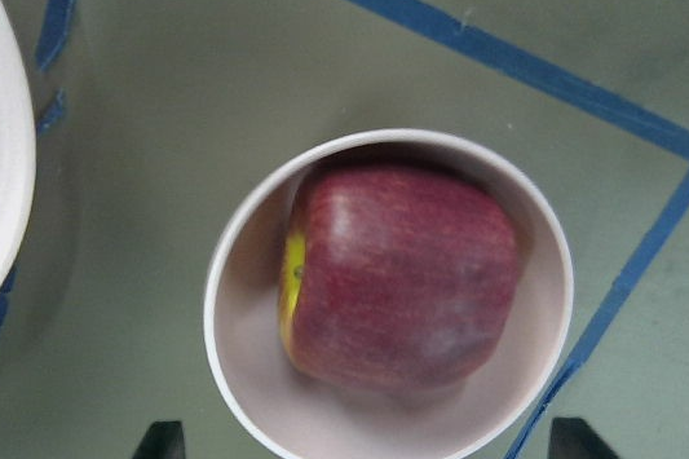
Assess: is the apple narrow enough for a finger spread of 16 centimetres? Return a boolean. True
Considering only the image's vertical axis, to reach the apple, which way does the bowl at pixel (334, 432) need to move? Up.
